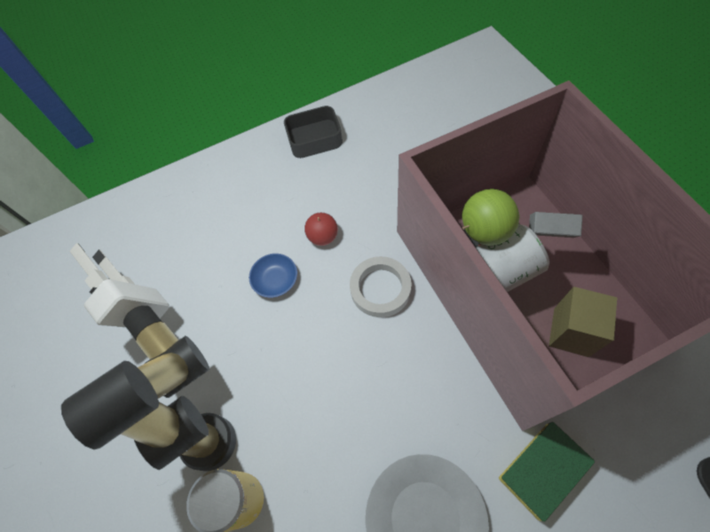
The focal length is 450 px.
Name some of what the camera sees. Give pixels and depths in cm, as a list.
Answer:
- jar (516, 258): 65.9 cm
- block (556, 224): 66.8 cm
- can (224, 501): 57.0 cm
- sponge (546, 471): 63.4 cm

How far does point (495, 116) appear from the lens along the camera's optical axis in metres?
0.680

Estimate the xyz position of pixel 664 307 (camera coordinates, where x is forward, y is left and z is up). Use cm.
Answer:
(70.5, -48.4, -6.5)

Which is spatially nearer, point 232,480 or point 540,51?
point 232,480

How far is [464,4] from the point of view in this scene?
2452 mm

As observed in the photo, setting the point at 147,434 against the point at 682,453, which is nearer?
the point at 147,434

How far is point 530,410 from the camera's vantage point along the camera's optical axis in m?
0.614

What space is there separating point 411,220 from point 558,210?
1.019ft

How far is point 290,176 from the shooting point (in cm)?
93.3

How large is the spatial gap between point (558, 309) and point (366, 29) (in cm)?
216.7

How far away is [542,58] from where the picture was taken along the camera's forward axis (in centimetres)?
222.8

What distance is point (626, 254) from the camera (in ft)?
2.402

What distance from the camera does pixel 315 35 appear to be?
95.42 inches

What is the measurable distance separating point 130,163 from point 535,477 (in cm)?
211.6

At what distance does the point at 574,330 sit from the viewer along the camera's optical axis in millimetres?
653

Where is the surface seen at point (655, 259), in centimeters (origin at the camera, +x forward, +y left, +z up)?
(68.0, -45.3, 1.0)

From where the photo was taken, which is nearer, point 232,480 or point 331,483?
point 232,480

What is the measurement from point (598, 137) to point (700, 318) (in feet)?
0.987
